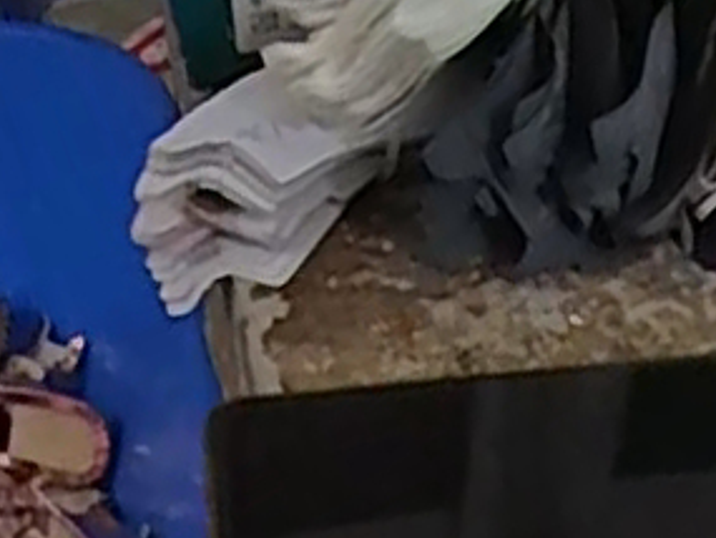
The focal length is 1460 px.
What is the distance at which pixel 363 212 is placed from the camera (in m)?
0.484

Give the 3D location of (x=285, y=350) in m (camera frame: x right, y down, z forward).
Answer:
(-0.021, 0.024, 0.433)

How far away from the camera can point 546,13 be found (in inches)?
17.82

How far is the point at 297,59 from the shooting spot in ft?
1.478

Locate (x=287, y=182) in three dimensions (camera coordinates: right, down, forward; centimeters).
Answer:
(-2.2, -2.7, 45.5)

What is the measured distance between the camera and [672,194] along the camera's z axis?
0.445 meters

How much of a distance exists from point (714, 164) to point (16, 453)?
0.358 m

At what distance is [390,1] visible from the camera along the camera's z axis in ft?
1.442

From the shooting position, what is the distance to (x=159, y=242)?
0.463 m

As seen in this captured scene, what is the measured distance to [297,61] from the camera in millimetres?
449

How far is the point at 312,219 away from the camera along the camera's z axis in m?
0.469

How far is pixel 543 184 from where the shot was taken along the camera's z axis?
43.6cm

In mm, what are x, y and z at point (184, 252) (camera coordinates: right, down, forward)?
(-55, -5, 466)

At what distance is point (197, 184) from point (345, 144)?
50 millimetres
